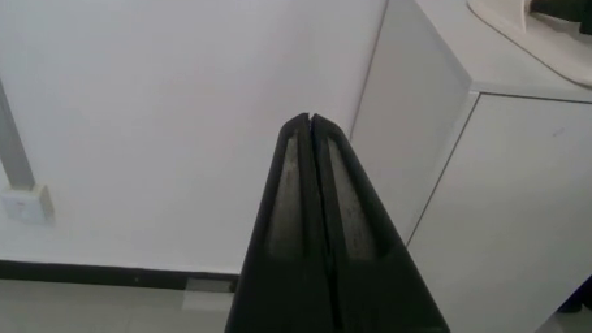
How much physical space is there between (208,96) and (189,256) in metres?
0.442

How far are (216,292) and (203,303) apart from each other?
1.66 inches

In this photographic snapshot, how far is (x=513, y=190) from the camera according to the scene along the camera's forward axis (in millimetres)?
459

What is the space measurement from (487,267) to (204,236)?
592mm

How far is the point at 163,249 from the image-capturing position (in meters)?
0.957

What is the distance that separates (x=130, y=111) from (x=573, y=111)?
63.2 cm

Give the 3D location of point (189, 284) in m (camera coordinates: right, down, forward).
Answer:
(-0.264, 0.288, 1.031)

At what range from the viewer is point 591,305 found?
2.547ft

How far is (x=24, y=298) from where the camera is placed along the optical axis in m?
0.955

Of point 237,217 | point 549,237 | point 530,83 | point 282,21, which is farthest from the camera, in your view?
point 237,217

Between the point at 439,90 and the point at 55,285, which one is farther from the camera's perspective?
the point at 55,285

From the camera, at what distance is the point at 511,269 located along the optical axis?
568 mm

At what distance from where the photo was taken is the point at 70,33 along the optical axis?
616mm

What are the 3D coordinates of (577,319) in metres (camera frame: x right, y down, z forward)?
(0.591, 0.322, 0.923)

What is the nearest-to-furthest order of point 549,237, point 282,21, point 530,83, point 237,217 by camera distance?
point 530,83
point 549,237
point 282,21
point 237,217

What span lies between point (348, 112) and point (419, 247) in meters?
0.307

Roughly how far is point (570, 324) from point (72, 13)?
1137mm

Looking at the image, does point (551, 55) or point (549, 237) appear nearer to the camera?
point (551, 55)

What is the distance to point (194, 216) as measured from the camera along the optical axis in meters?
0.894

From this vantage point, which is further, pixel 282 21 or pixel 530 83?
pixel 282 21

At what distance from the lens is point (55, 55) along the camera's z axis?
0.636 m

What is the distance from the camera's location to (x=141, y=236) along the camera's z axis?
3.033 feet

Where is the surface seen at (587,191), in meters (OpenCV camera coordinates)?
(0.317, 0.027, 0.472)
